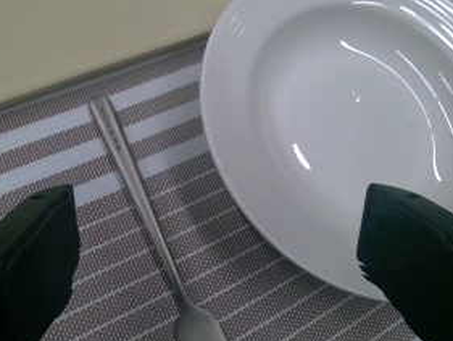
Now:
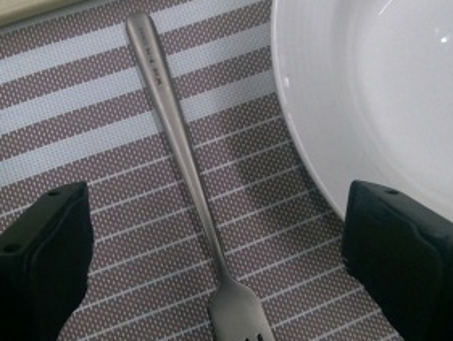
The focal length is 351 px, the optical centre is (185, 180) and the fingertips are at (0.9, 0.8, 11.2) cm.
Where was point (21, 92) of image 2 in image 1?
[4, 164]
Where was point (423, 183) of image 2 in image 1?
[335, 211]
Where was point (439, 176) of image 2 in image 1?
[347, 205]
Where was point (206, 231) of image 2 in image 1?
[166, 265]
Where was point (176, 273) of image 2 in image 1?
[144, 305]
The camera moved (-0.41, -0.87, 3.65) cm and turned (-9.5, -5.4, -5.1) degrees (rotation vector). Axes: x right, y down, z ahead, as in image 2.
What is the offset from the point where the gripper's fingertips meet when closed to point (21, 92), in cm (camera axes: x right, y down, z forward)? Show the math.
Match in image 1: (4, 164)
Lens distortion: small
With the camera's turn undone = (4, 164) rotated by (9.5, 5.4, 5.1) degrees = (45, 92)
Disparity in x = 45 - 21 = 24 px
Pixels from centre = 45 - 185 = -140 px
Depth = (focal length × move right - pixels from centre × move ahead) / disparity = (351 × (-0.41) - (-140) × 3.65) / 24 = (-143.91 - (-511)) / 24 = 367.09 / 24 = 15.3 cm
Right of the camera = (x - centre x) × depth / focal length = (21 - 185) × 15.3 / 351 = -7.1 cm
Down from the camera = (y - centre y) × depth / focal length = (92 - 180) × 15.3 / 351 = -3.8 cm
From the fingertips = (right, down, depth) - fingertips = (-7.1, -3.8, 15.3) - (0.9, 0.8, 11.2) = (-8.0, -4.6, 4.1) cm
Between the fingers? no
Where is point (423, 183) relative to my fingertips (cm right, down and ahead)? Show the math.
Match in image 1: (335, 211)
Lens distortion: small
With the camera's turn undone = (335, 211) rotated by (9.5, 5.4, 5.1) degrees = (374, 168)
Disparity in x = 374 - 423 = -49 px
Pixels from centre = 374 - 185 = 189 px
Depth = (focal length × move right - pixels from centre × move ahead) / disparity = (351 × (-0.41) - 189 × 3.65) / (-49) = (-143.91 - 689.85) / (-49) = -833.76 / (-49) = 17.0 cm
Right of the camera = (x - centre x) × depth / focal length = (423 - 185) × 17.0 / 351 = 11.5 cm
Down from the camera = (y - centre y) × depth / focal length = (183 - 180) × 17.0 / 351 = 0.1 cm
From the fingertips = (right, down, depth) - fingertips = (11.5, 0.1, 17.0) - (0.9, 0.8, 11.2) = (10.6, -0.7, 5.8) cm
Between the fingers? no
